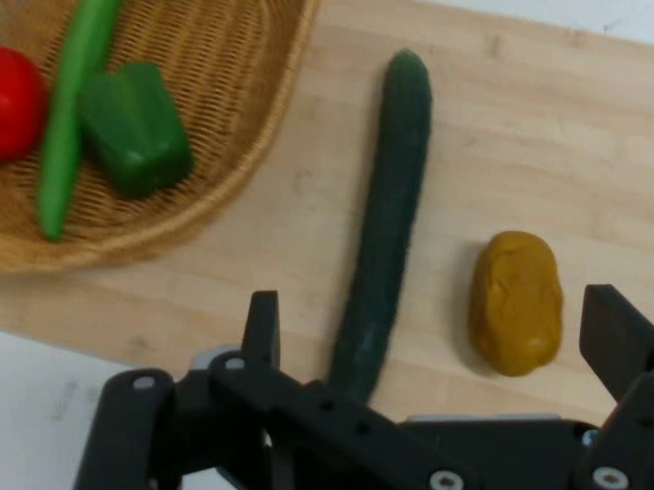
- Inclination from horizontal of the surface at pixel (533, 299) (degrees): 1
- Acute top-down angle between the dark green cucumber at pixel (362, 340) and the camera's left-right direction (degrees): 79
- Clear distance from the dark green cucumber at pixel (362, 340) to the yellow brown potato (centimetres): 4
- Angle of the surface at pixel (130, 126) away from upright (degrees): 83
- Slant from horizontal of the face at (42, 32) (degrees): 18
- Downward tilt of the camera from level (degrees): 65
